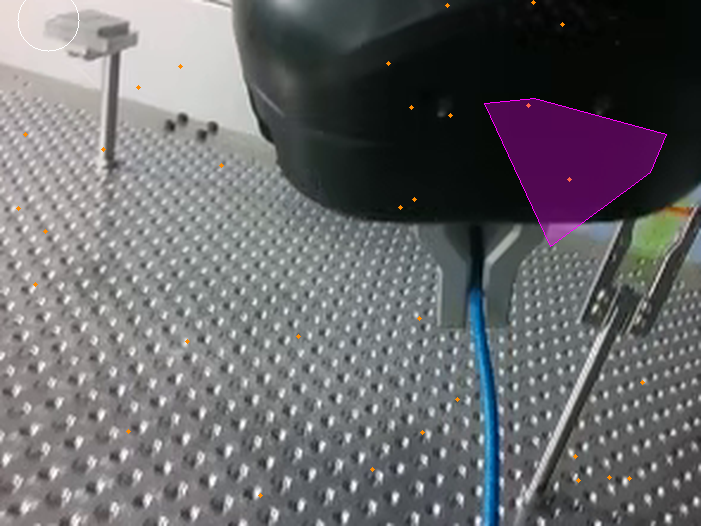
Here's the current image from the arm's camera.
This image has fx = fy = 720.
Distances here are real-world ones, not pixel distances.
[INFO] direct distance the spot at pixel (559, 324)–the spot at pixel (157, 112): 17.1 inches
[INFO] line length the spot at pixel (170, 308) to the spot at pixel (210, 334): 1.3 inches
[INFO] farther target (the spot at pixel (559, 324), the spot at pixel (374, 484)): The spot at pixel (559, 324)
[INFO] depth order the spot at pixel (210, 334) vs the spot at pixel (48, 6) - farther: The spot at pixel (48, 6)
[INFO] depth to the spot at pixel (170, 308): 17.1 inches
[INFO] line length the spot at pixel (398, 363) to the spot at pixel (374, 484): 4.2 inches
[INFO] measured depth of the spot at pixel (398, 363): 17.1 inches
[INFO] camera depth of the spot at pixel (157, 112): 28.4 inches
